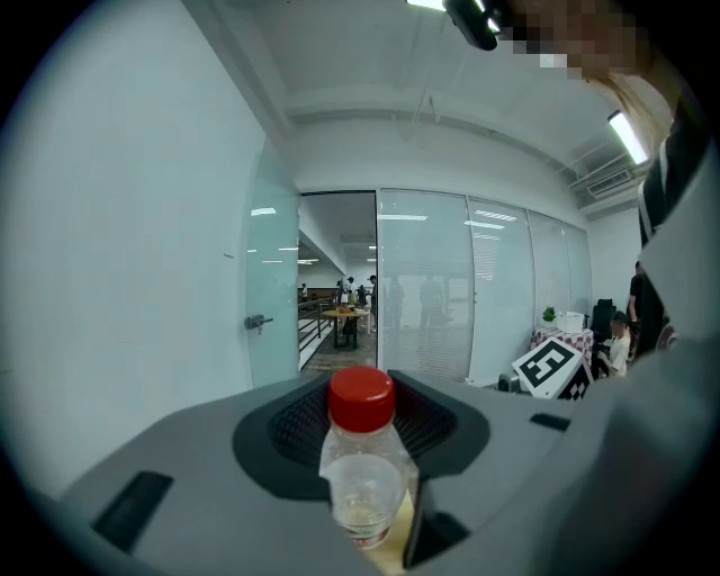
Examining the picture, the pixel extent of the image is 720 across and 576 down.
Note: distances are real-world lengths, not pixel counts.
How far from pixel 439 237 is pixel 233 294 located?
1989 millimetres

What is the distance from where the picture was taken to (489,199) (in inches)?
69.37

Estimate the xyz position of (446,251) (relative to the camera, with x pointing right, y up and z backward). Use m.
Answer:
(0.996, 0.423, -1.780)

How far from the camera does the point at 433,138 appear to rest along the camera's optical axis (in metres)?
1.735

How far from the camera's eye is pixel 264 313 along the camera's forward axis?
115.4cm

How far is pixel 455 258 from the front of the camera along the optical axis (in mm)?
1780

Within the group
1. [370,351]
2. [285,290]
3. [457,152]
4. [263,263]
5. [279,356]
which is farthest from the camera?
[370,351]

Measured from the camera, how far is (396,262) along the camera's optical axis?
5.801 feet

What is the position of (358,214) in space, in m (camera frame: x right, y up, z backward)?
(0.002, 1.158, -2.513)

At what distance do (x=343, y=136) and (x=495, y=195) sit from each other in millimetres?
2135

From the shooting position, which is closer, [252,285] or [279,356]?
[252,285]

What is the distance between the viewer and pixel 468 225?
1.773 metres

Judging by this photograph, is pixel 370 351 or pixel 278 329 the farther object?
pixel 370 351

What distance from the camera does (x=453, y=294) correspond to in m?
1.785

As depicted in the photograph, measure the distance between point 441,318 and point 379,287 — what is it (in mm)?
797

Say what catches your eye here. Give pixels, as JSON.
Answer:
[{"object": "red cap", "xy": [361, 399]}]

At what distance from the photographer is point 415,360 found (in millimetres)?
1776

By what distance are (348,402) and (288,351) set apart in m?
1.683
